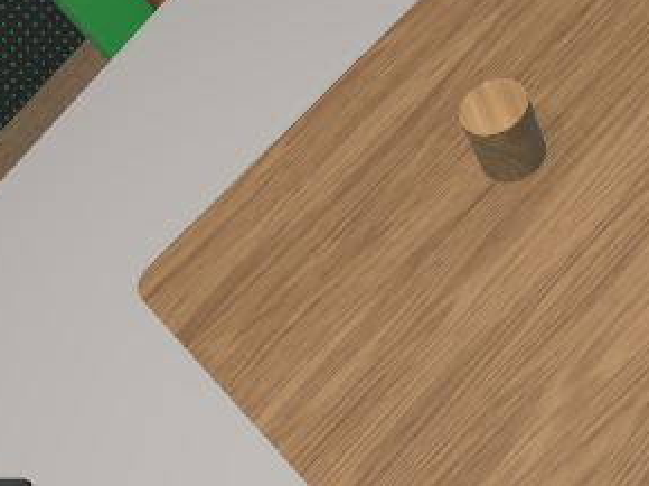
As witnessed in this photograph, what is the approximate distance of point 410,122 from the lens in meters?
0.398

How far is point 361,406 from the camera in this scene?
0.325m

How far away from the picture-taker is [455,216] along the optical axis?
1.166ft

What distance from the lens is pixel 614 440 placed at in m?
0.273

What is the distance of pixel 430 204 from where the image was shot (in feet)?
1.197

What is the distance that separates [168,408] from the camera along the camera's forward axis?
1.214 feet

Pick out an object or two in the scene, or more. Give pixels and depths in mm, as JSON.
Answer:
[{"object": "cylinder", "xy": [502, 131], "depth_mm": 326}]
